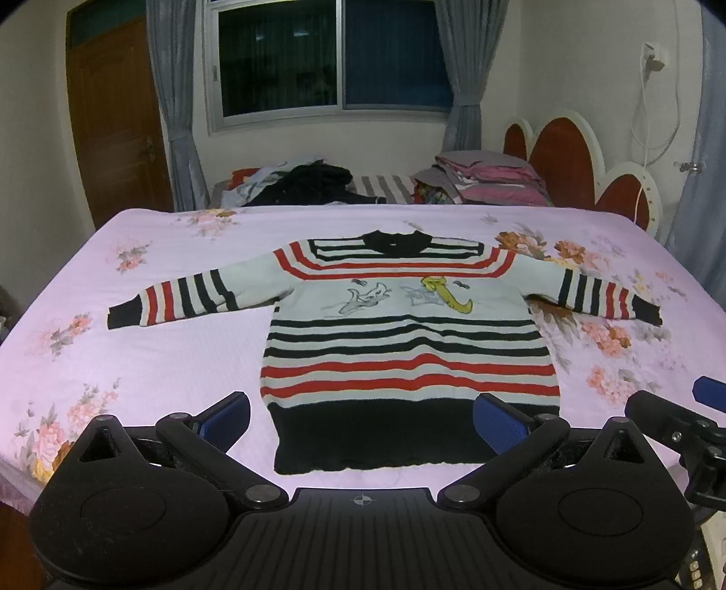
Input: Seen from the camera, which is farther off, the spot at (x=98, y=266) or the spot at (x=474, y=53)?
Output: The spot at (x=474, y=53)
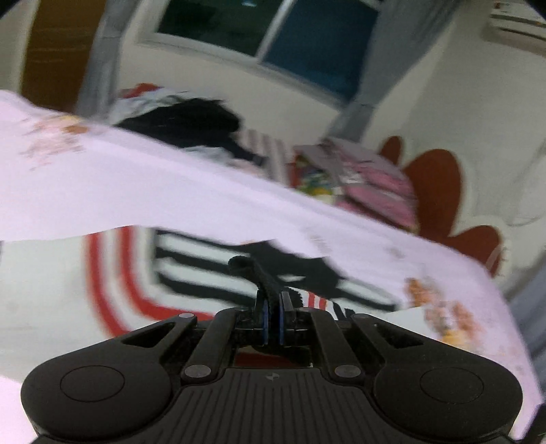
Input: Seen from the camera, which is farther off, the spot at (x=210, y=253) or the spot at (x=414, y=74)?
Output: The spot at (x=414, y=74)
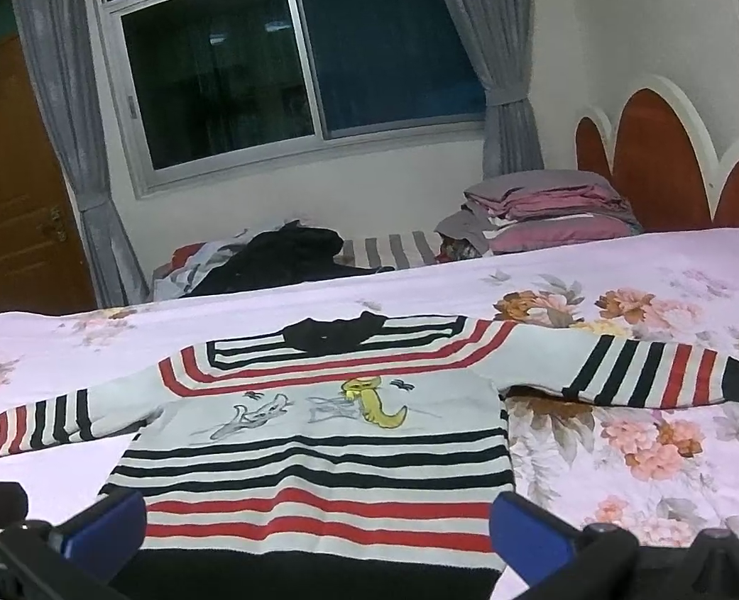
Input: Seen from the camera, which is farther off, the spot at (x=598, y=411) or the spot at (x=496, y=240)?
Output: The spot at (x=496, y=240)
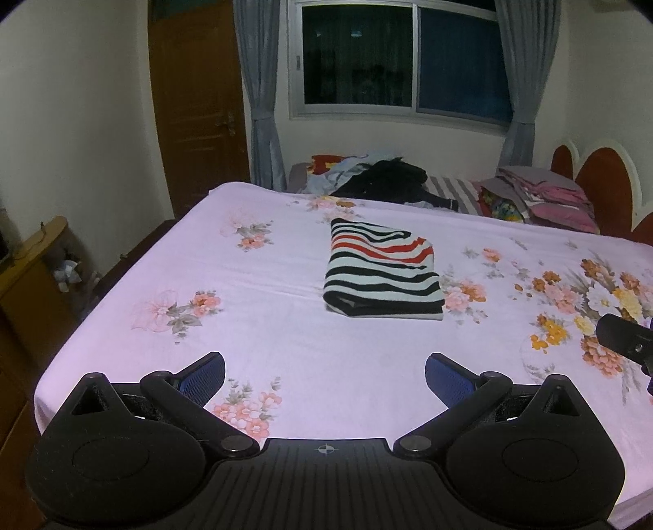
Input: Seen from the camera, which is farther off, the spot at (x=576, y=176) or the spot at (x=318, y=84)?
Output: The spot at (x=318, y=84)
